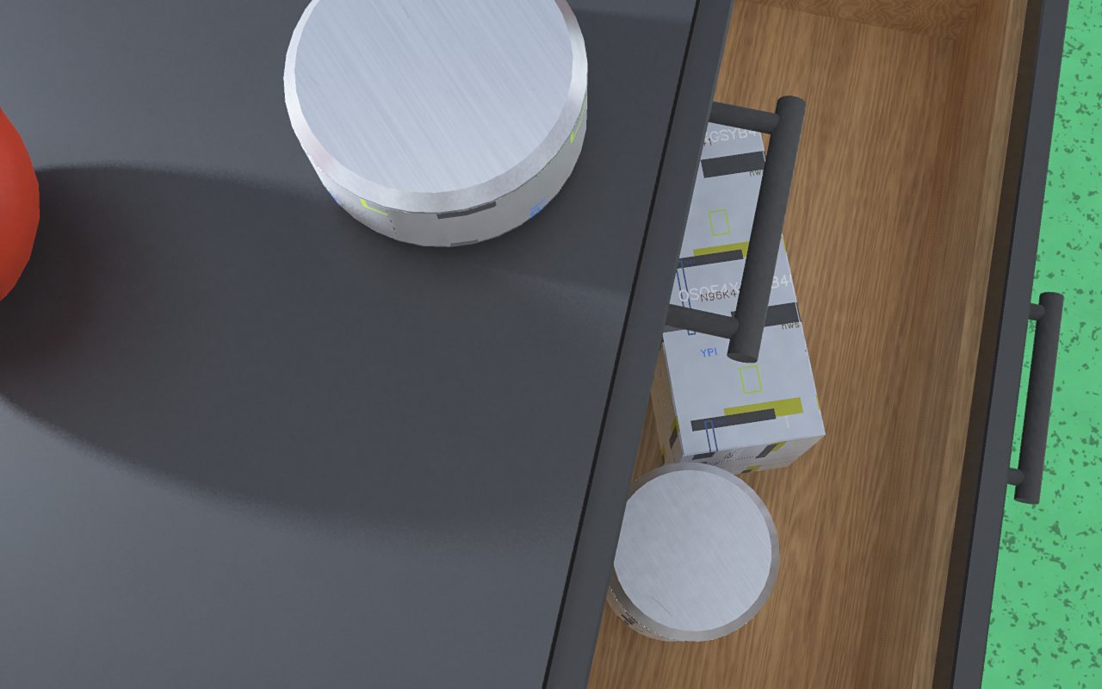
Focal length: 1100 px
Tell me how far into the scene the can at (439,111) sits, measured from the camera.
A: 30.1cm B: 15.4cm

A

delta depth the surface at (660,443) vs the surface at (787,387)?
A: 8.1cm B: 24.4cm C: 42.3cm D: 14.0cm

A

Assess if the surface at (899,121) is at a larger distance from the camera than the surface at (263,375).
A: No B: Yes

B

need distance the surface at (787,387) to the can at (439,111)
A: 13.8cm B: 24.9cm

B

